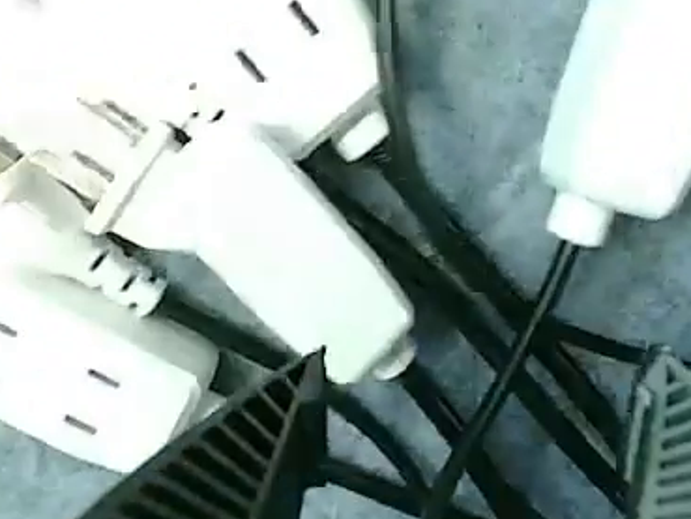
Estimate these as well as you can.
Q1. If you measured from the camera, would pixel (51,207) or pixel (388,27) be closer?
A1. Pixel (388,27)

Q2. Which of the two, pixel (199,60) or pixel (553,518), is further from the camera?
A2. Pixel (553,518)

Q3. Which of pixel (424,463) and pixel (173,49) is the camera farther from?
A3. Pixel (424,463)

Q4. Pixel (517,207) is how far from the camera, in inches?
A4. 6 inches

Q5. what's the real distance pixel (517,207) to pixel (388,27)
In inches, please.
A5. 2 inches

